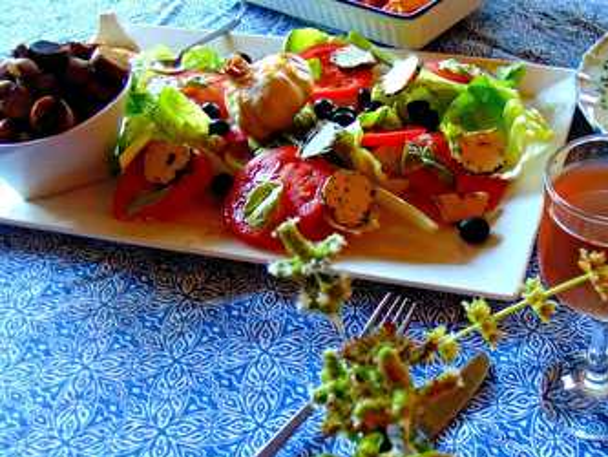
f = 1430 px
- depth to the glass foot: 74 centimetres
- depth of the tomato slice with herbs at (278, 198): 83 centimetres
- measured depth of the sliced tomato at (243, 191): 85 centimetres
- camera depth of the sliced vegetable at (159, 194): 86 centimetres
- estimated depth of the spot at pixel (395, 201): 84 centimetres
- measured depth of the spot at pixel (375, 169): 85 centimetres
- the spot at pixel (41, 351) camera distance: 78 centimetres
